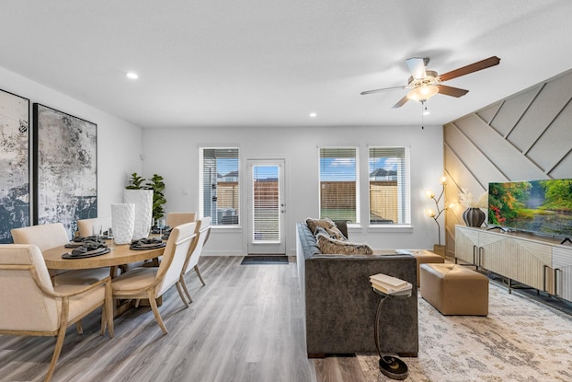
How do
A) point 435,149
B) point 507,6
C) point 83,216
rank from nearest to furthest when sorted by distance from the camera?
1. point 507,6
2. point 83,216
3. point 435,149

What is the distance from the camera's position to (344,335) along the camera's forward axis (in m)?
1.95

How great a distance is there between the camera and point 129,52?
97.2 inches

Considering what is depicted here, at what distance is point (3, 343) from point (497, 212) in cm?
573

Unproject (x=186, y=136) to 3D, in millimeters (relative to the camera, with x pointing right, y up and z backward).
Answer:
(-2065, 1122, -5320)

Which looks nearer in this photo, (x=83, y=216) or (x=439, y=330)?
(x=439, y=330)

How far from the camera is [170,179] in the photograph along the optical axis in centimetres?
534

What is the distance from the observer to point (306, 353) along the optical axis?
6.59 feet

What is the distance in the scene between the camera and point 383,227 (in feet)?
17.3

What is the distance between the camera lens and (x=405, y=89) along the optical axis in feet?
11.2

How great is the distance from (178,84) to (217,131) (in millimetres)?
2139

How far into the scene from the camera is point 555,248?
2.66m

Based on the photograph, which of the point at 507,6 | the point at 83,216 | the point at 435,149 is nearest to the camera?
the point at 507,6

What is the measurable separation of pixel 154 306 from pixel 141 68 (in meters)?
2.43

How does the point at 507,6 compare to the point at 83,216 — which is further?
the point at 83,216

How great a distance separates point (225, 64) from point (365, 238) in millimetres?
4154

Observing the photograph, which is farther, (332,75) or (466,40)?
(332,75)

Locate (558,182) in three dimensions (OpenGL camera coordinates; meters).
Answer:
(3.03, 0.09, -2.87)

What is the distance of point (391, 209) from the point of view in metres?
5.38

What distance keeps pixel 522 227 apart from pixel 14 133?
6.10 m

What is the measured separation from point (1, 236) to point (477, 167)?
6.51 metres

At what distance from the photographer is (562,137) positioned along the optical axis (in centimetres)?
304

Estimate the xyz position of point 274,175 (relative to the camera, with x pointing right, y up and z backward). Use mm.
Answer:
(-241, 325, -5349)
